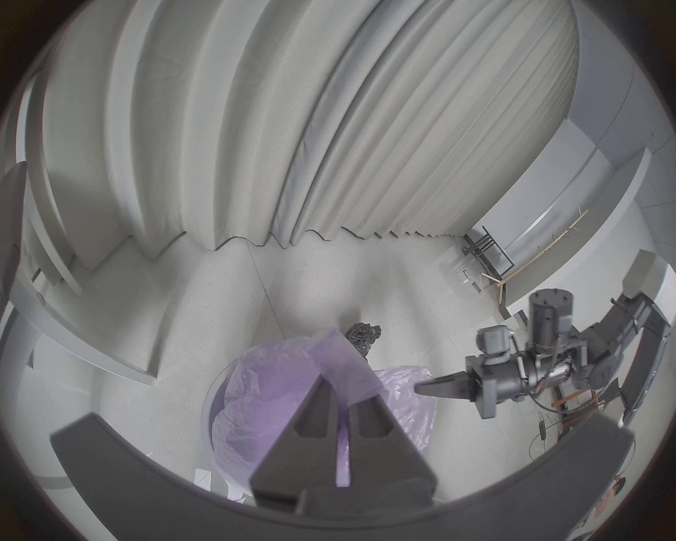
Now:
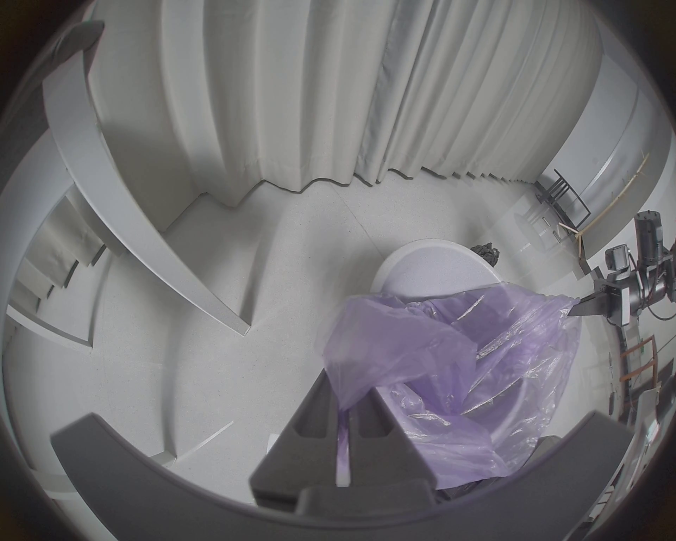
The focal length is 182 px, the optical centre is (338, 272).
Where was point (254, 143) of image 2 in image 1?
[177, 200]
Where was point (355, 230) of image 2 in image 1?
[257, 295]
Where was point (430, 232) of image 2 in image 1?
[332, 297]
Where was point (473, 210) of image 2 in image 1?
[386, 271]
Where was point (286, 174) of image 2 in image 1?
[202, 234]
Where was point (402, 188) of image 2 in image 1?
[317, 249]
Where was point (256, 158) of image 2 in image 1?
[178, 213]
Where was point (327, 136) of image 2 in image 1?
[244, 202]
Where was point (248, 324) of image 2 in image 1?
[154, 377]
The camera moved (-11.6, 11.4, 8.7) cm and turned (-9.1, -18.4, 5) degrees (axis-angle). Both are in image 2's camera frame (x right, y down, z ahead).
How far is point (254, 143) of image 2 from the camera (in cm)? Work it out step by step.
In image 1: (177, 200)
Lens distortion: too large to triangulate
Estimated depth ≈ 42.6 cm
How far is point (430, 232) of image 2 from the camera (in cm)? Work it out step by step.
In image 1: (332, 297)
Lens distortion: too large to triangulate
Estimated depth ≈ 57.7 cm
